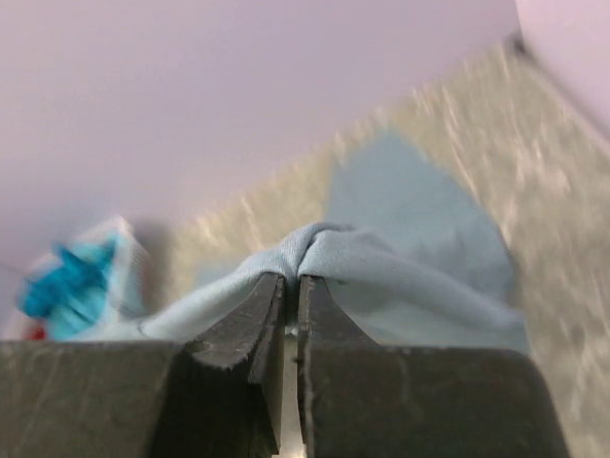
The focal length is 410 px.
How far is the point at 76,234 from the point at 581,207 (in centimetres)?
95.8

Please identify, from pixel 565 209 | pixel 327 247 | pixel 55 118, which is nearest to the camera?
pixel 327 247

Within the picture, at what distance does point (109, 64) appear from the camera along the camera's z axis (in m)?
0.625

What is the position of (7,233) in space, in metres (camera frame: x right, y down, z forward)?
(-0.649, 0.009, 0.882)

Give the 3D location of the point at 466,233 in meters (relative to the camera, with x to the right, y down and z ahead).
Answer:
(0.225, 0.005, 0.560)

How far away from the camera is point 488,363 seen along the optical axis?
33 millimetres

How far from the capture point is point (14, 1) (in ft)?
1.774

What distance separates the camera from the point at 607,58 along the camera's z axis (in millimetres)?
469

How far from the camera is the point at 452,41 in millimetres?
684

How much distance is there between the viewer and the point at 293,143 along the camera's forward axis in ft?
2.642

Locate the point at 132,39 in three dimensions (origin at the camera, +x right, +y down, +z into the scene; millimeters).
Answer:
(-259, -285, 601)

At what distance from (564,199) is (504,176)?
0.084 meters

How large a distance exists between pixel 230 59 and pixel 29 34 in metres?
0.286

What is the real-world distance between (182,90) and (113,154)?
0.198 metres

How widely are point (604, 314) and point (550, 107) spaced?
31.0cm

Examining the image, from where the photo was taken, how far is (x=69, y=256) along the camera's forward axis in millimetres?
839

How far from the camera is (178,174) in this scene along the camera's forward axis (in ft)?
2.695

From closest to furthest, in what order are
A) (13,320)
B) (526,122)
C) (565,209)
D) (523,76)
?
1. (565,209)
2. (526,122)
3. (523,76)
4. (13,320)

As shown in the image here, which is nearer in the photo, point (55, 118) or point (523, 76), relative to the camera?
point (523, 76)

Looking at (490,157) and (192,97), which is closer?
(490,157)

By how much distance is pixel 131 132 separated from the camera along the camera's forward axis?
2.385 ft

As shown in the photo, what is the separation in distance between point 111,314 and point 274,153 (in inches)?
17.16

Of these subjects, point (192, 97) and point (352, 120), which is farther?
point (352, 120)
